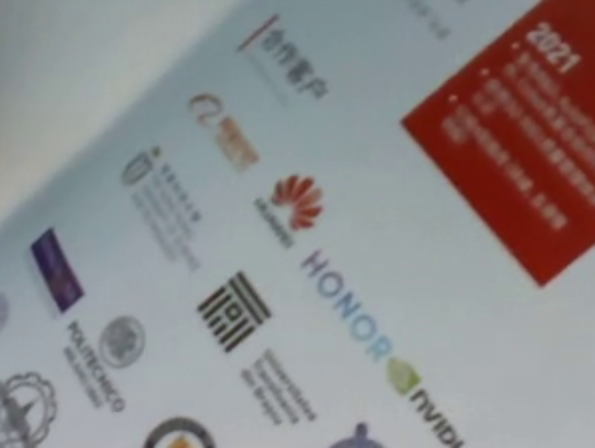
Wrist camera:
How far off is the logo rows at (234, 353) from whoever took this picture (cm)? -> 26.2 centimeters
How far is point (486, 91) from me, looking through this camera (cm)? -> 25.6 centimeters
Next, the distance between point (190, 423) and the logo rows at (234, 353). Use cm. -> 1.8 centimeters
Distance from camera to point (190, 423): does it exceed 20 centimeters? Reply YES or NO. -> YES
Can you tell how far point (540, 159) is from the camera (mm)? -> 246 millimeters
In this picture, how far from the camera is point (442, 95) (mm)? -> 260 millimeters
